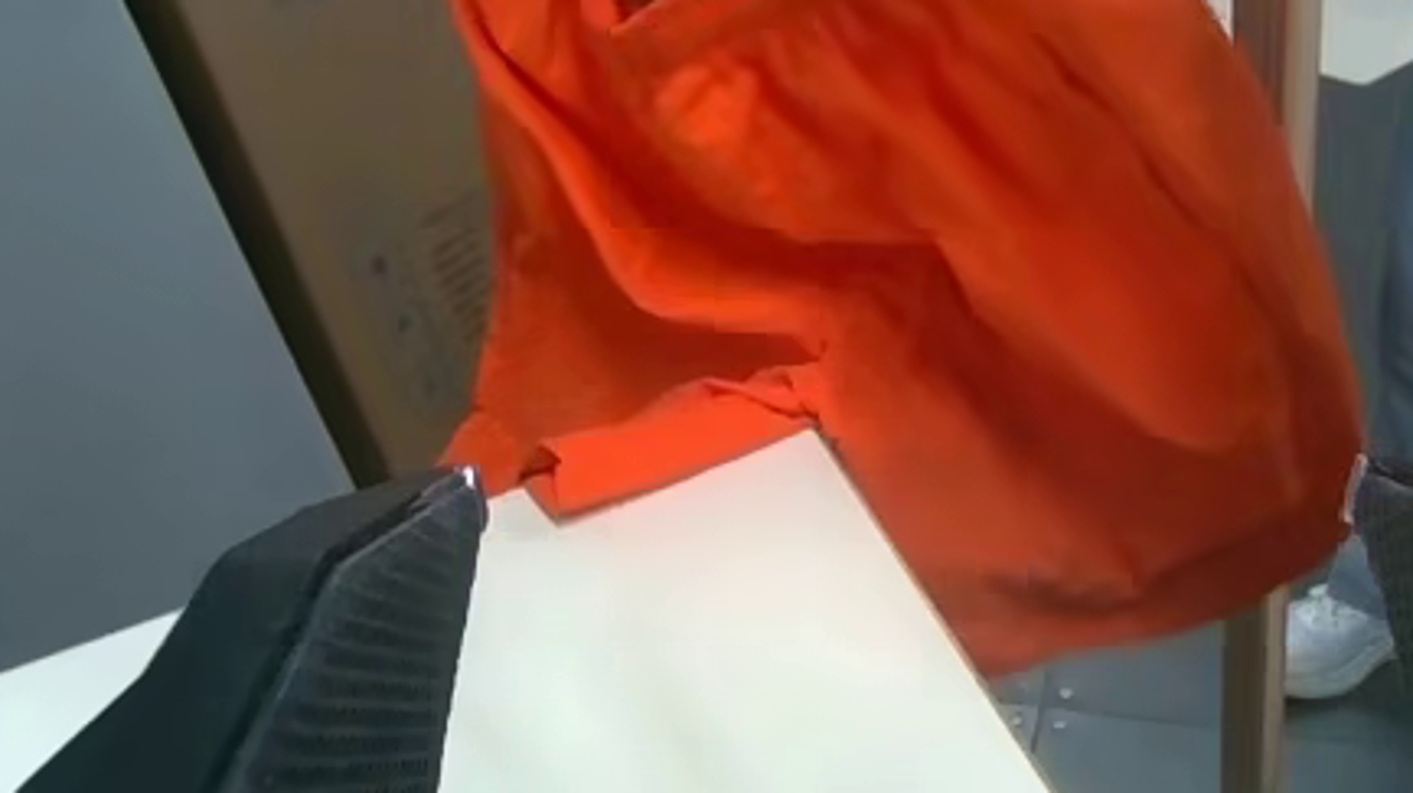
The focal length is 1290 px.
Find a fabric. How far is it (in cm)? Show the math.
Location: (902, 164)
Opposite edges: (500, 215), (1306, 215)
Size in pixels = 1306 - 500 = 806 px
Real size ~ 29.6 cm
Distance = focal length * real size / size in pixels = 1290 * 29.6 / 806 = 47.4 cm
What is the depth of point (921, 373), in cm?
47.9
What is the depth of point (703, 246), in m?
0.48
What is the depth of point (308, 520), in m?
0.09
